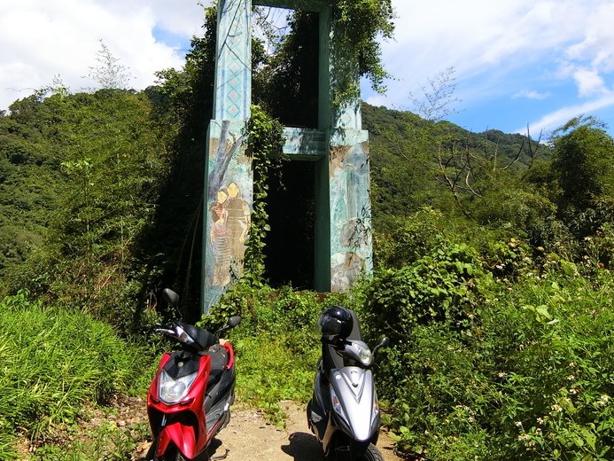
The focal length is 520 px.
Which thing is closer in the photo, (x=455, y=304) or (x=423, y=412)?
(x=423, y=412)

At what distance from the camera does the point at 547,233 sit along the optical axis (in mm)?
12929

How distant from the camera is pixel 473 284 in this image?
17.4 feet

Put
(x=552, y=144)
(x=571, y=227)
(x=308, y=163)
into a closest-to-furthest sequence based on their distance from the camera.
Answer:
(x=308, y=163)
(x=571, y=227)
(x=552, y=144)

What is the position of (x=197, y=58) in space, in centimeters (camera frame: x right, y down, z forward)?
(-238, -372, 1111)

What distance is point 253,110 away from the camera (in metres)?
8.52

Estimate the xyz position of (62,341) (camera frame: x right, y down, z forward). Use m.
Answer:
(-2.27, 1.02, 4.94)

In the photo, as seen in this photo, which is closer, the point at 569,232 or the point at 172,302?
the point at 172,302

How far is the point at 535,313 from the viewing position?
3.09 metres

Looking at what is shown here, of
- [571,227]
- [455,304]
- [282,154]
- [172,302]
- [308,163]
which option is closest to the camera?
[172,302]

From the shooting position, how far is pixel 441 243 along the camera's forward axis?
19.2 feet

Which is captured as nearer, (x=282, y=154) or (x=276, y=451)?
(x=276, y=451)

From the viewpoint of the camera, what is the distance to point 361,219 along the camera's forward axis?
8.86 metres

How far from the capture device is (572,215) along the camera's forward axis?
46.1 feet

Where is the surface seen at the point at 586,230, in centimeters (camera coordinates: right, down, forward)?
(692, -1, 1305)

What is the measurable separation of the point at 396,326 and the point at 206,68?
7637 mm

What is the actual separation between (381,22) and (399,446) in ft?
23.9

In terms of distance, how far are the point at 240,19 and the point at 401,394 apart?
6.61 metres

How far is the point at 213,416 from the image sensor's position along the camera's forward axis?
3741mm

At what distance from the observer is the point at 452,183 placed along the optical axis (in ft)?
59.5

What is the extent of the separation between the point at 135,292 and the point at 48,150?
13.7 feet

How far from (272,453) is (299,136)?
5979mm

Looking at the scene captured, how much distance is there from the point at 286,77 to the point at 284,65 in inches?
10.9
